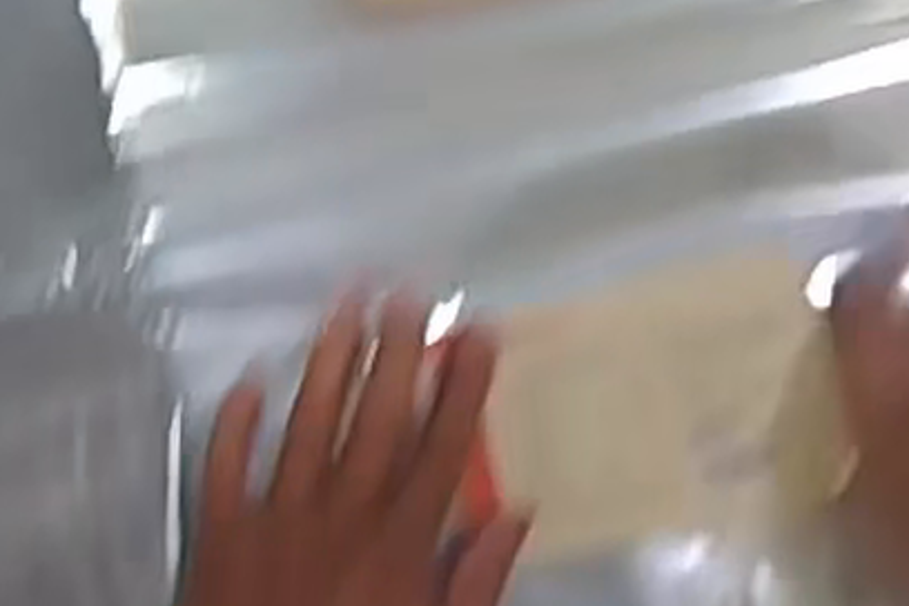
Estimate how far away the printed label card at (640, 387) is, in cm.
56.5
